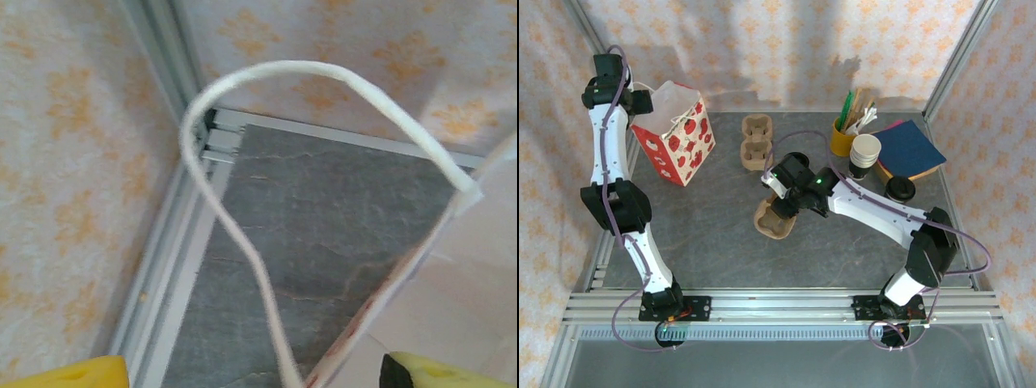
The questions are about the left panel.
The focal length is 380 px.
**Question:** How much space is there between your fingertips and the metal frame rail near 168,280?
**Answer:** about 12.1 inches

